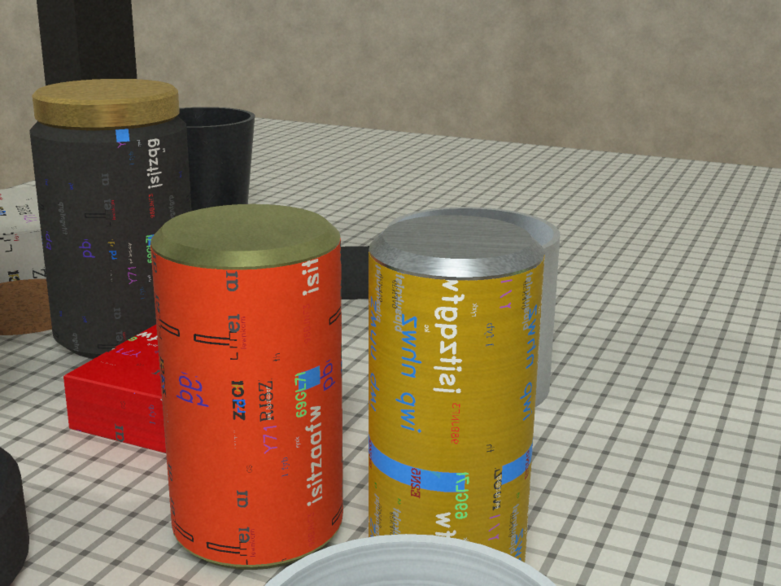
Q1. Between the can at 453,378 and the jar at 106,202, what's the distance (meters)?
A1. Around 0.278 metres

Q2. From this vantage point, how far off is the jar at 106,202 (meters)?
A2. Around 0.513 metres

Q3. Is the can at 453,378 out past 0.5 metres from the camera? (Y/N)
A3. N

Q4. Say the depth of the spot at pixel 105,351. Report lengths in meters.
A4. Around 0.541 metres

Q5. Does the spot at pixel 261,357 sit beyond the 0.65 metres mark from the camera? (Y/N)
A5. N

